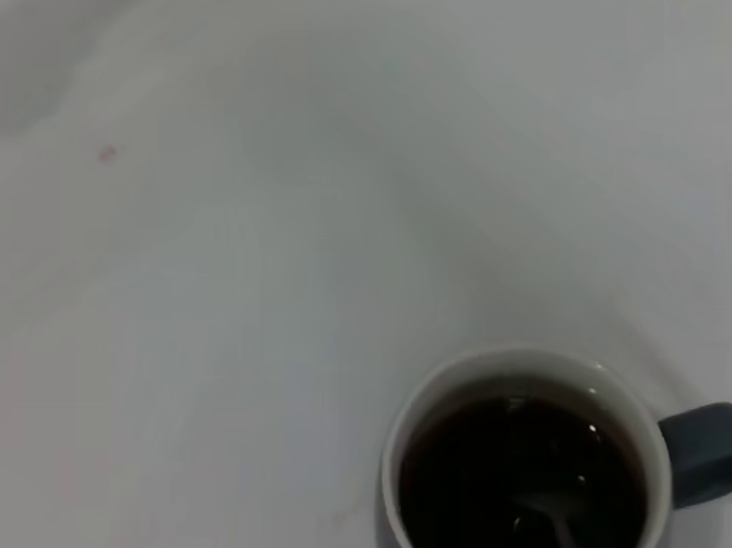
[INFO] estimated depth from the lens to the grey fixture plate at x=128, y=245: not in frame
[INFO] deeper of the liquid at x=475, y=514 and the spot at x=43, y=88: the spot at x=43, y=88
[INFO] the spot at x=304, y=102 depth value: 434 millimeters
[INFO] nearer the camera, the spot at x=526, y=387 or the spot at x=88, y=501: the spot at x=526, y=387
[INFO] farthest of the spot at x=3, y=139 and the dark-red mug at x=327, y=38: dark-red mug not found
